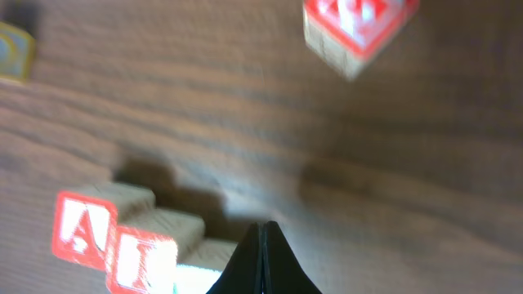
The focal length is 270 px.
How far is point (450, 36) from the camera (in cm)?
11.7
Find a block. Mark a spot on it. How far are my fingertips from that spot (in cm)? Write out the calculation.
Where the fingertips would meet: at (258, 243), depth ≈ 9.5 cm
Block: at (93, 207), depth ≈ 11.8 cm
Ahead = object depth - fingertip depth = 11.8 - 9.5 = 2.3 cm
Right of the fingertips ≈ -7.4 cm
Down from the fingertips ≈ -0.7 cm
Total distance = sqrt(ahead^2 + right^2 + down^2) = sqrt(2.3^2 + (-7.4)^2 + (-0.7)^2) = 7.8 cm
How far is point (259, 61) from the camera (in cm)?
13.3
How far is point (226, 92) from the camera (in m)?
0.136
